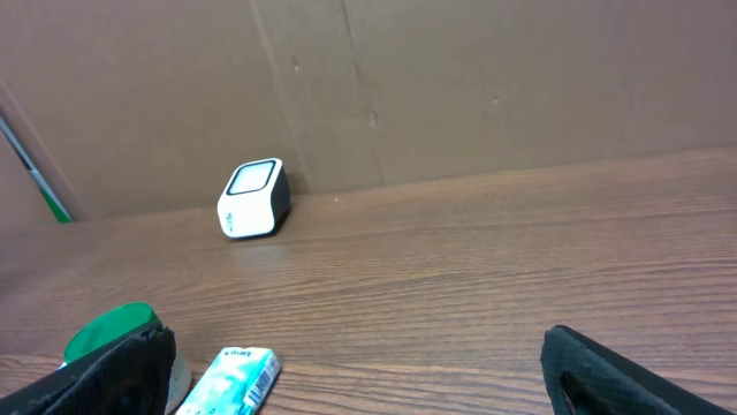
> lateral delta fingertips to the small teal pack at x=234, y=385
10.5 cm to the left
> The small teal pack at x=234, y=385: how far in front of the fingers, along the direction the hand points?
13.7 cm
